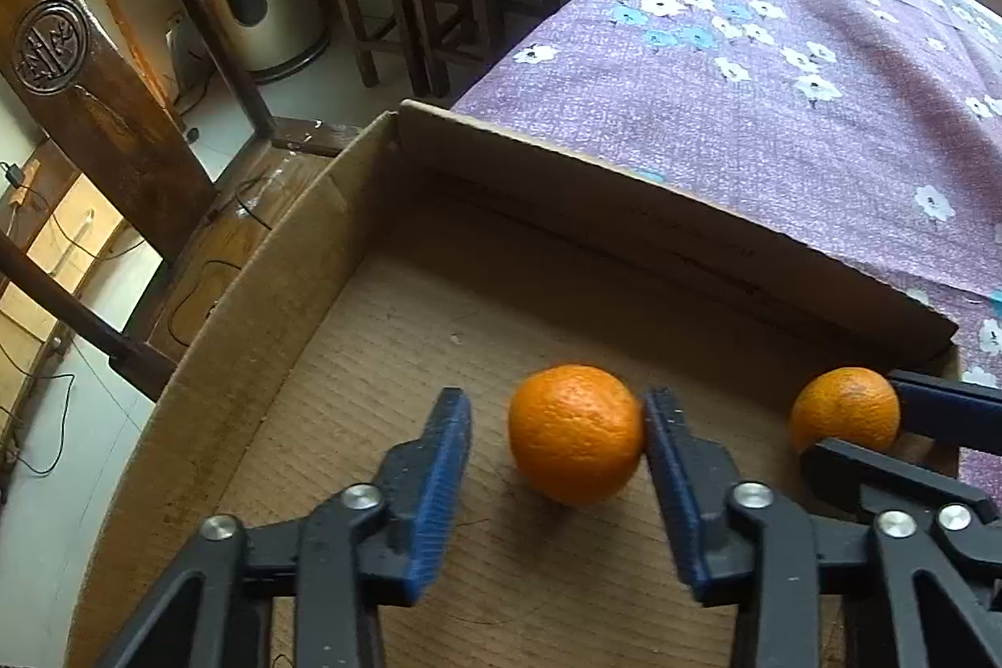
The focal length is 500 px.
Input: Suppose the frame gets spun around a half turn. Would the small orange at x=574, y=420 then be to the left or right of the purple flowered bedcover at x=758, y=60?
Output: right
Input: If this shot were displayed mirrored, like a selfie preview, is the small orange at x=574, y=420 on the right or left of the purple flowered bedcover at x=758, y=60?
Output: right
